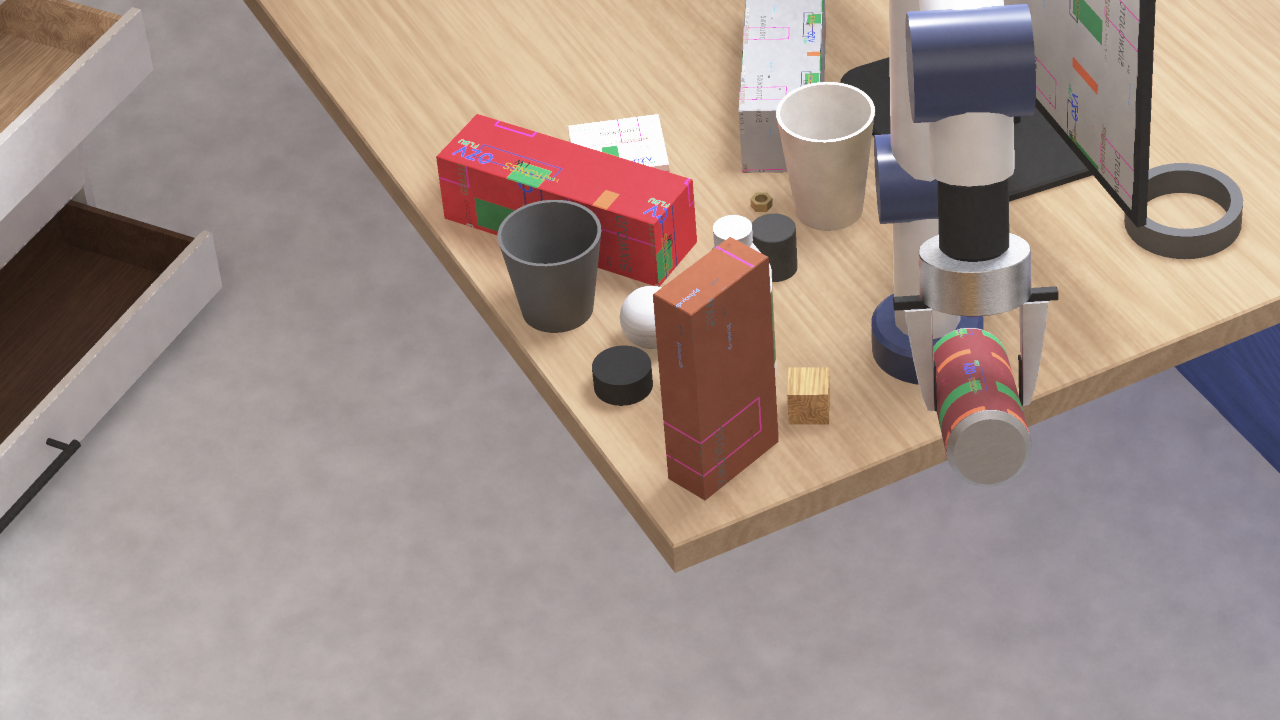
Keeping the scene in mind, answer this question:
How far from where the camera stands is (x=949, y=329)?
8.666 ft

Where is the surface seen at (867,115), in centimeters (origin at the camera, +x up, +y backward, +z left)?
(20.1, -277.0, -18.7)

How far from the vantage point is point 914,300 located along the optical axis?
2.114 m

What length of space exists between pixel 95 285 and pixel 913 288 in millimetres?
1495

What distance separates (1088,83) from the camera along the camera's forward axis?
8.606 ft

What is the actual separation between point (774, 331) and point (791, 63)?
0.320 m

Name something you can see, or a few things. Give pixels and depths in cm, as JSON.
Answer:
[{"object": "box", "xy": [776, 72], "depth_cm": 285.9}, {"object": "cup", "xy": [552, 262], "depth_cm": 275.7}]

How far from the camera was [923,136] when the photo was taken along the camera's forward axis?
2.498m

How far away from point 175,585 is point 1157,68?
119.4cm

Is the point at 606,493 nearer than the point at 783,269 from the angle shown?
No

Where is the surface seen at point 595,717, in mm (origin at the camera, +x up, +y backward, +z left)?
(-352, -3324, 44)

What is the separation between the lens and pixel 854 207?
2794mm

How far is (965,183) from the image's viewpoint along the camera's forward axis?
2.059 meters

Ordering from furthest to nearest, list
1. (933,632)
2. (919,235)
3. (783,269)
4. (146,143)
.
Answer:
(146,143), (933,632), (783,269), (919,235)

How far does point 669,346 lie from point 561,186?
0.314 m

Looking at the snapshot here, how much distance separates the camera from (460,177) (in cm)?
280.4

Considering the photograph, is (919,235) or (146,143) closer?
(919,235)

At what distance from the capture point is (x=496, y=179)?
2.783 metres
